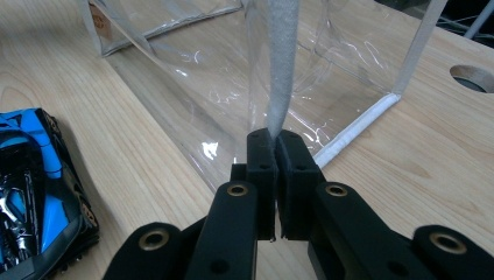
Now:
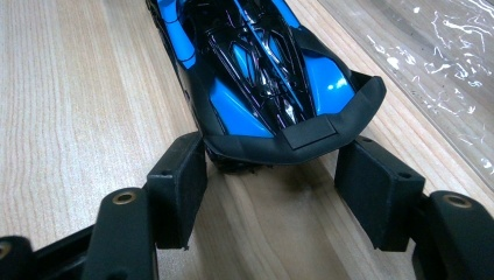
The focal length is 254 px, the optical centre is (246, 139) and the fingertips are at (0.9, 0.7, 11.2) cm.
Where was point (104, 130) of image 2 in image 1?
out of view
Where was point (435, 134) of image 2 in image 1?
[200, 188]
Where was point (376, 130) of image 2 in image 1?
[157, 195]
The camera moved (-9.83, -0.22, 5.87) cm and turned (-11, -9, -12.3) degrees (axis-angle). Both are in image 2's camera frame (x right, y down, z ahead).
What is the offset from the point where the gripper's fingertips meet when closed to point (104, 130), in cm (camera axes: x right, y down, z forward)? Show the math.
Same point in image 1: out of view, so can't triangulate
Estimated depth ≈ 11.8 cm
Right of the camera = (x - centre x) × depth / focal length = (104 - 246) × 11.8 / 254 = -6.6 cm
Down from the camera = (y - centre y) × depth / focal length = (130 - 139) × 11.8 / 254 = -0.4 cm
From the fingertips = (right, down, depth) - fingertips = (-6.6, -0.4, 11.8) - (0.9, 0.7, 11.2) = (-7.5, -1.1, 0.6) cm
Between the fingers? no
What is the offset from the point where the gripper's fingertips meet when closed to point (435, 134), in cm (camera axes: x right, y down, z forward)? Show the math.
Same point in image 1: (200, 188)
Lens distortion: small
Corrected for the turn = (200, 188) rotated by (11, 9, 12.3) degrees = (237, 132)
Disparity in x = 237 - 435 = -198 px
Pixels from centre = 237 - 246 = -9 px
Depth = (focal length × move right - pixels from centre × move ahead) / disparity = (254 × (-9.83) - (-9) × 5.87) / (-198) = (-2496.82 - (-52.83)) / (-198) = -2443.99 / (-198) = 12.3 cm
Right of the camera = (x - centre x) × depth / focal length = (435 - 246) × 12.3 / 254 = 9.2 cm
Down from the camera = (y - centre y) × depth / focal length = (134 - 139) × 12.3 / 254 = -0.2 cm
From the fingertips = (right, down, depth) - fingertips = (9.2, -0.2, 12.3) - (0.9, 0.7, 11.2) = (8.3, -0.9, 1.1) cm
Between the fingers? no
